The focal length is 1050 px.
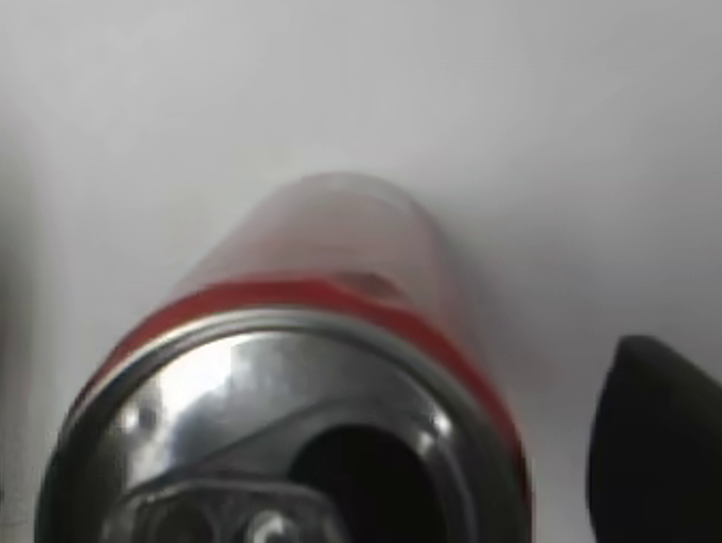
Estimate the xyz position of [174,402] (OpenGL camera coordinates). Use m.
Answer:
(-0.021, -0.015, -0.119)

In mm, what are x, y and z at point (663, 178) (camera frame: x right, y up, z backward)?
(74, 23, -260)

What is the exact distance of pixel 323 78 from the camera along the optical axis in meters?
0.260

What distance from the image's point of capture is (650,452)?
10.7cm

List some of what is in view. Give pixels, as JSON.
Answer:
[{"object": "cola", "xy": [291, 488]}]

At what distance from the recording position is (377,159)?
0.858 feet

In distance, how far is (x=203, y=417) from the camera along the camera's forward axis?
119 mm

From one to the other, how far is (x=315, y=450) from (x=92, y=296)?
164mm

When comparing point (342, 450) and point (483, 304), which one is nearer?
point (342, 450)

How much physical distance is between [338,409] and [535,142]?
0.156 m

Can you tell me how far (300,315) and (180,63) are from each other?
0.520ft

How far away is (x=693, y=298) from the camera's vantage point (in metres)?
0.264

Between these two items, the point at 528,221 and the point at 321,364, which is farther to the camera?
the point at 528,221

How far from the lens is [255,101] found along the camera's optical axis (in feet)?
0.855

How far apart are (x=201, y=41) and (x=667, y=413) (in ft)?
0.608

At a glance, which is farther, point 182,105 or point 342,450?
point 182,105

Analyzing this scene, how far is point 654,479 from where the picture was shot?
106 mm

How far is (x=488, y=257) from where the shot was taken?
0.866ft
